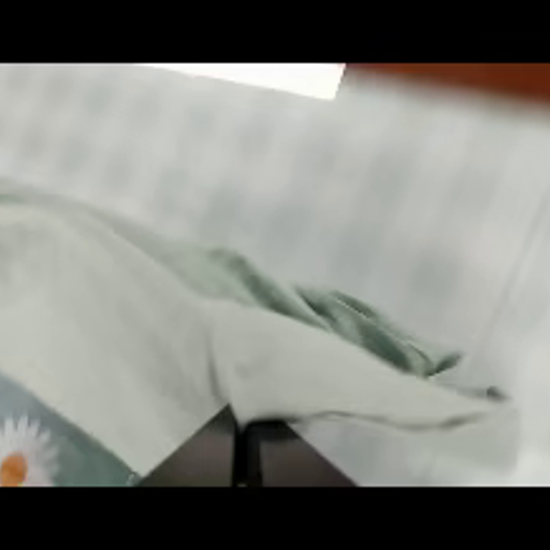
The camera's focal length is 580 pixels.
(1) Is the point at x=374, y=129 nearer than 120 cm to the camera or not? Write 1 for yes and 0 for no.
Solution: 1
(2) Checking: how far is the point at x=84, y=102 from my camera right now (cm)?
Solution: 78.2 cm
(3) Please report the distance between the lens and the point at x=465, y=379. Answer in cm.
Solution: 51.6 cm
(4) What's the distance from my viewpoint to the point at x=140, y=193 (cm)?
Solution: 69.4 cm
